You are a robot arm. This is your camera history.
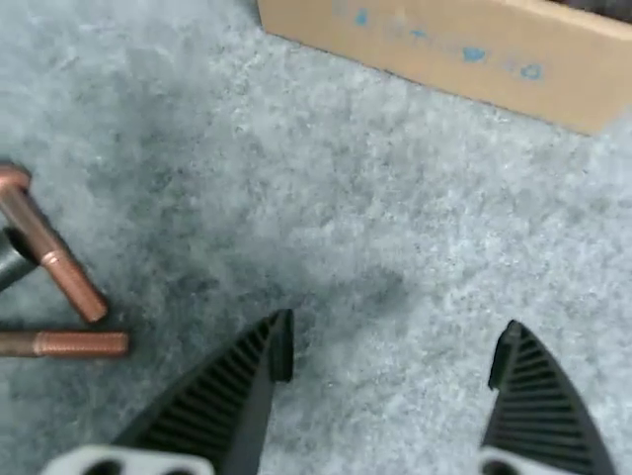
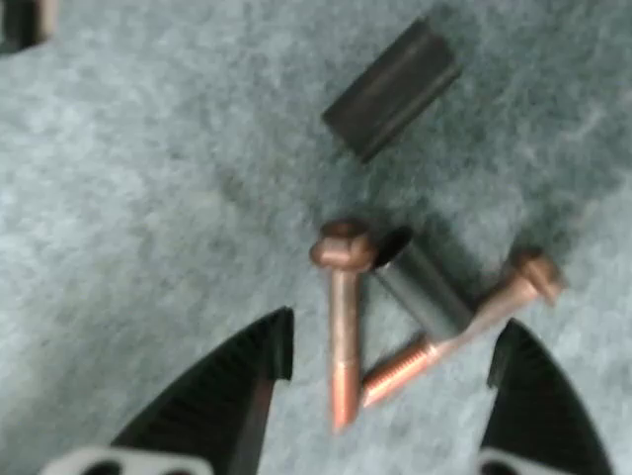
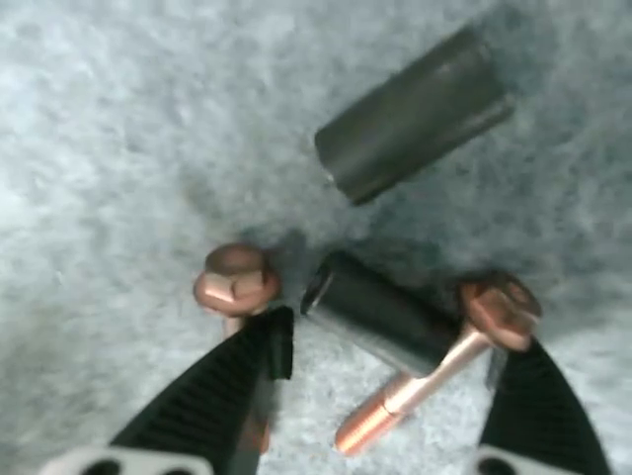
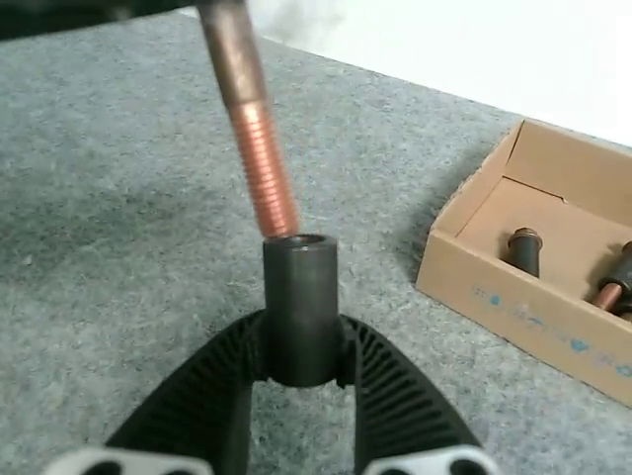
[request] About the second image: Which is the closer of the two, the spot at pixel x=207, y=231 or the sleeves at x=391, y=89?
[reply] the sleeves at x=391, y=89
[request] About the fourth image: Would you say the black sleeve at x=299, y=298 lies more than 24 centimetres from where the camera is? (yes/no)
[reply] no
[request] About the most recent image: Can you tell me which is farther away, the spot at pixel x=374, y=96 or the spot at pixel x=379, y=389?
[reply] the spot at pixel x=374, y=96
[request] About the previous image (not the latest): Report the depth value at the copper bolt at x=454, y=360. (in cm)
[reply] 11.2 centimetres
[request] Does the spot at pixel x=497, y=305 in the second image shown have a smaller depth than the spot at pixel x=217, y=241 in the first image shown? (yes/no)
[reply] yes
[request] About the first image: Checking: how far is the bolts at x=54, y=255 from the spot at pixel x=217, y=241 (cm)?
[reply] 5.6 centimetres
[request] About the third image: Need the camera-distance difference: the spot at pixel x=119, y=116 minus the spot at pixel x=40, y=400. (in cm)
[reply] -4.2 centimetres
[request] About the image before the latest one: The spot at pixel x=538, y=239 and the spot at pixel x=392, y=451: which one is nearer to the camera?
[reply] the spot at pixel x=538, y=239
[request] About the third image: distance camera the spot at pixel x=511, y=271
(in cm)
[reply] 10.8 centimetres
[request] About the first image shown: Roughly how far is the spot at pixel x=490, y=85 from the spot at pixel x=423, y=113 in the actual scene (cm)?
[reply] 2.7 centimetres
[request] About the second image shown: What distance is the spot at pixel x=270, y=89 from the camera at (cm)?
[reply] 12.6 centimetres
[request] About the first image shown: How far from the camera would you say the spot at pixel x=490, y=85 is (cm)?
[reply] 17.8 centimetres
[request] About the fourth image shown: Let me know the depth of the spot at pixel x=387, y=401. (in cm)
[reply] 9.2 centimetres
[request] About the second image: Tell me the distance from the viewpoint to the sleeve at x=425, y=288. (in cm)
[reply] 13.4 centimetres
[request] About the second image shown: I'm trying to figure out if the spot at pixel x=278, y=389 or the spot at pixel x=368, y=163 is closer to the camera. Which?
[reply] the spot at pixel x=368, y=163
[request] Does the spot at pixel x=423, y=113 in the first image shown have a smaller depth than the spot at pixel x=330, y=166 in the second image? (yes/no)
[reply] no
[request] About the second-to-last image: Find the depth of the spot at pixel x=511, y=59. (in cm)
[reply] 8.9 centimetres
